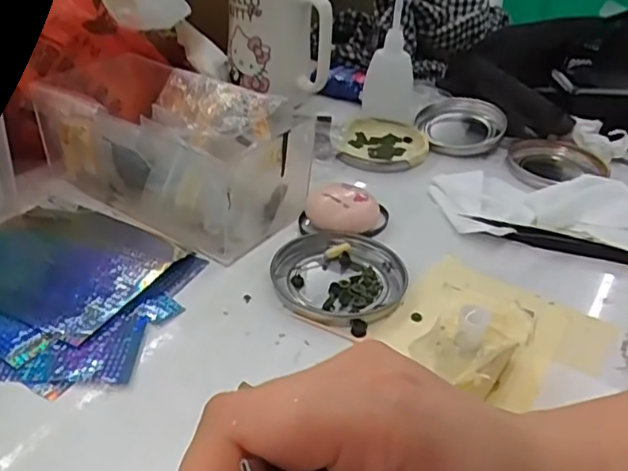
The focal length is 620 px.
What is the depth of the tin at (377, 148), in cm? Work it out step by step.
Edge pixels: (340, 137), (428, 152)
True size: about 7.5 cm
Size in pixels = sqrt((428 - 340)^2 + (152 - 137)^2) = 89 px
Distance = focal length * true size / size in pixels = 620 * 7.5 / 89 = 52.2 cm
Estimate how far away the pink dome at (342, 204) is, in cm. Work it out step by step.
Edge pixels: (305, 203), (380, 212)
True size: about 5.0 cm
Size in pixels = sqrt((380 - 305)^2 + (212 - 203)^2) = 76 px
Distance = focal length * true size / size in pixels = 620 * 5.0 / 76 = 40.8 cm
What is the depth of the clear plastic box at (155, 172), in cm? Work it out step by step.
Edge pixels: (31, 100), (309, 183)
True size: about 20.0 cm
Size in pixels = sqrt((309 - 31)^2 + (183 - 100)^2) = 290 px
Distance = focal length * true size / size in pixels = 620 * 20.0 / 290 = 42.8 cm
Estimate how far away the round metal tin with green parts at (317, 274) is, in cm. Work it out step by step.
Edge pixels: (270, 277), (408, 277)
True size: about 8.2 cm
Size in pixels = 408 - 270 = 138 px
Distance = focal length * true size / size in pixels = 620 * 8.2 / 138 = 36.8 cm
